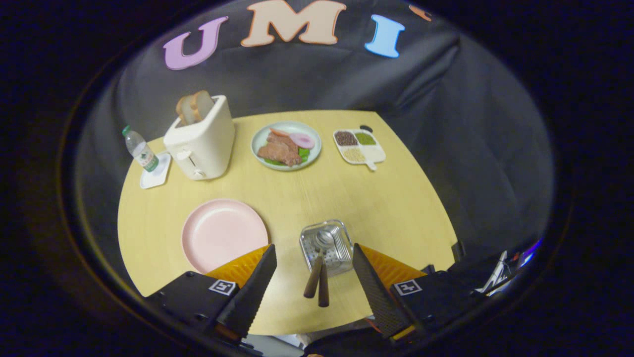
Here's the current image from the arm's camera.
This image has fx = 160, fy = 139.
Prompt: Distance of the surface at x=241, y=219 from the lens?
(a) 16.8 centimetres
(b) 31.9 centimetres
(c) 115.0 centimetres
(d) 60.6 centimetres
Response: (b)

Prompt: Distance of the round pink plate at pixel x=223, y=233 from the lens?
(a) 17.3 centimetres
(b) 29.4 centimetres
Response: (b)

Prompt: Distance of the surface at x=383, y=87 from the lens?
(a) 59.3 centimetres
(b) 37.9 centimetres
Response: (a)

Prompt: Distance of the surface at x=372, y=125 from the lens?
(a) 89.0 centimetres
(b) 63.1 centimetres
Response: (b)

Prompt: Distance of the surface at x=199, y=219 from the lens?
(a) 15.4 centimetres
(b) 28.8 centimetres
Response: (b)

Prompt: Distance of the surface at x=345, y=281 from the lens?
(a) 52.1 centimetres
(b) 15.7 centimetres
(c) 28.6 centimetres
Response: (c)

